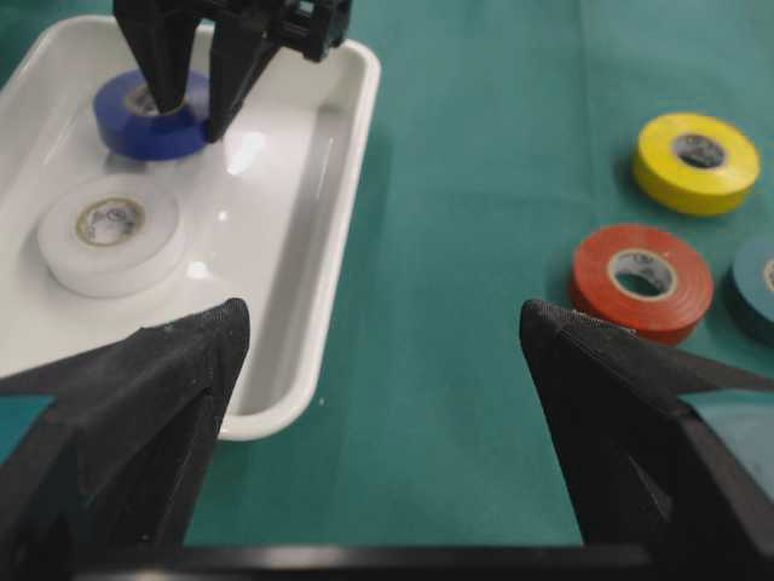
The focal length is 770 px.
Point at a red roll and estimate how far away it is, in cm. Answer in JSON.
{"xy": [651, 254], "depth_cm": 42.8}
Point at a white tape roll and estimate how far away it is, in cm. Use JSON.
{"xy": [111, 239], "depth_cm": 42.4}
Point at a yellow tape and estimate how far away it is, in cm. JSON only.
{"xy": [697, 164], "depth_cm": 50.3}
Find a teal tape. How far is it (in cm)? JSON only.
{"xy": [754, 263], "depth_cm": 42.8}
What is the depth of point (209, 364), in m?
0.139
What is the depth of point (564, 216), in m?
0.469
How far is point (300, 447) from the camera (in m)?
0.369
